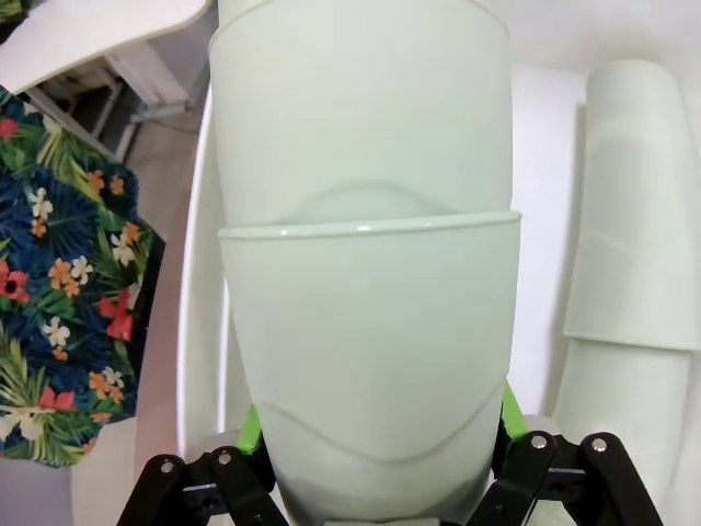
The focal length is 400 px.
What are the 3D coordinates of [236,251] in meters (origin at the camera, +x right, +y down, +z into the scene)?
(-0.024, -0.004, 0.081)

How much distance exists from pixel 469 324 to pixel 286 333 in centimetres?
3.8

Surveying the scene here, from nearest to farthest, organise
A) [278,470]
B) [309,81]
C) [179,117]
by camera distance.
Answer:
[309,81] < [278,470] < [179,117]

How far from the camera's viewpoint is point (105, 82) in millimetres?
1840

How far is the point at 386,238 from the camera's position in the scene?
0.071 metres

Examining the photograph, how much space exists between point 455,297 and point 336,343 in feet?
0.083

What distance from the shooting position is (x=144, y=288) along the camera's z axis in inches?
17.78

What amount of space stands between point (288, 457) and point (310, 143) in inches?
2.91

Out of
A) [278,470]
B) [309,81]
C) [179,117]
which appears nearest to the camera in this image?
[309,81]

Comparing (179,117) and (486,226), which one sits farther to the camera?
(179,117)

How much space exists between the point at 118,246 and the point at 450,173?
17.91 inches

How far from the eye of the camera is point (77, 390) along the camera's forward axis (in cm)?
33.1

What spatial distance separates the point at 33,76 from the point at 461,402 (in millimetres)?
1239

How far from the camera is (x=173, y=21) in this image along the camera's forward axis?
0.621 meters

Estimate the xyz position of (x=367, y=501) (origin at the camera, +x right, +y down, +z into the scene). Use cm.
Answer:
(0.4, 5.6, 8.6)

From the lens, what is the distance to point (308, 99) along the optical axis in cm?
6.9

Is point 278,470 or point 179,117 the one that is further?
point 179,117

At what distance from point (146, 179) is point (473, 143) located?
1.929 meters

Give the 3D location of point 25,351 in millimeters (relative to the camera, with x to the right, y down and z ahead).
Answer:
(-308, 76, 280)

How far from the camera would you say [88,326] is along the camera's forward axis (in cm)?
36.3

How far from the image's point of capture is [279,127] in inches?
2.83

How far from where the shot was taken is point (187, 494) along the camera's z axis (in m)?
0.088

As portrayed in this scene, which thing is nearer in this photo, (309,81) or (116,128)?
(309,81)
